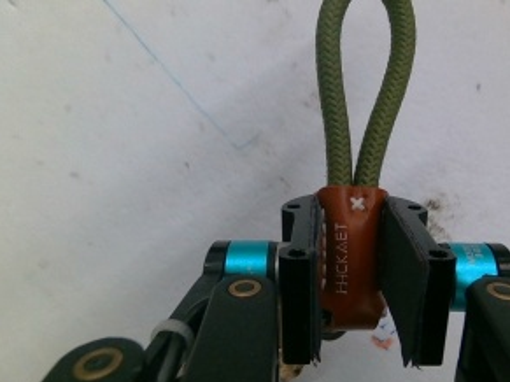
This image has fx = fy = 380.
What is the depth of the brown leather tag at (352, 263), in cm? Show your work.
Actual size ≈ 3.6 cm
Endpoints: (352, 186), (352, 328)
Size in pixels = 328 − 186 = 142 px
Depth = focal length × actual size ÷ size in pixels = 380 × 3.6 ÷ 142 = 9.6 cm
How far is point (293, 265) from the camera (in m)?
0.075
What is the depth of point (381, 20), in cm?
18.0
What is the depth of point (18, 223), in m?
0.162
